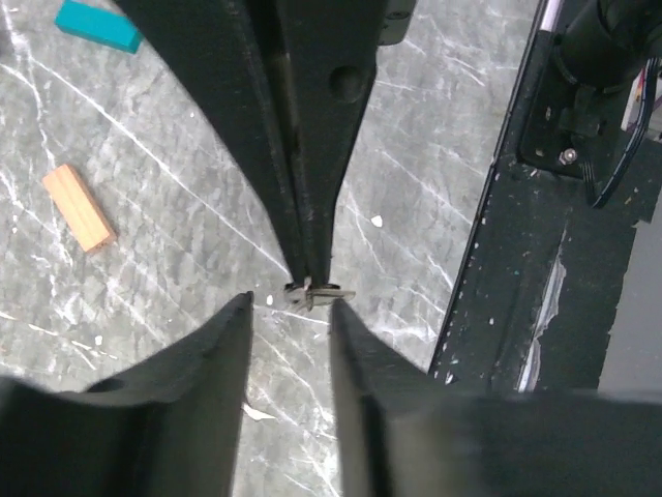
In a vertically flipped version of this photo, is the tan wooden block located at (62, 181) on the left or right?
left
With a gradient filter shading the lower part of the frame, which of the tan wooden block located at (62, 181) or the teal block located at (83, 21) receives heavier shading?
the tan wooden block
